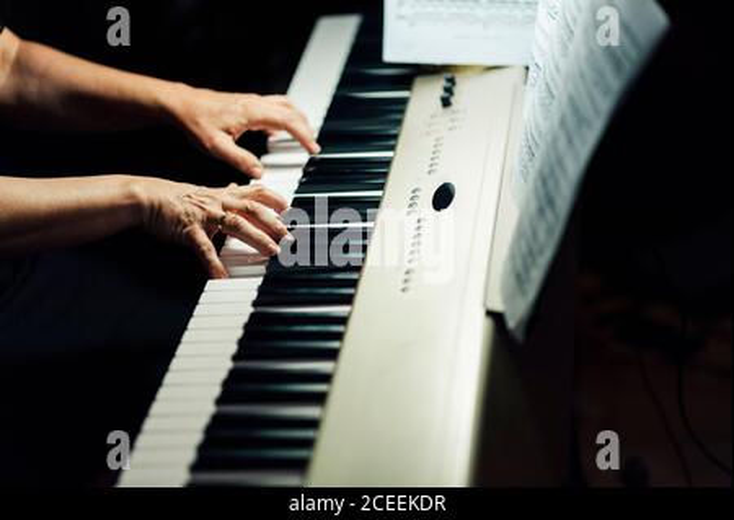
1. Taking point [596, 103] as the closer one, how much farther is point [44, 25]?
0.61m.
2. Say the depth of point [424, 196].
1.33m.
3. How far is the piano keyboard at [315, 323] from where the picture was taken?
1.21m.
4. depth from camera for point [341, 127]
1.49m.
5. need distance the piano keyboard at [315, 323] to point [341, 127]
0.36m.
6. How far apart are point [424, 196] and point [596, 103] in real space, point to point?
0.37m.
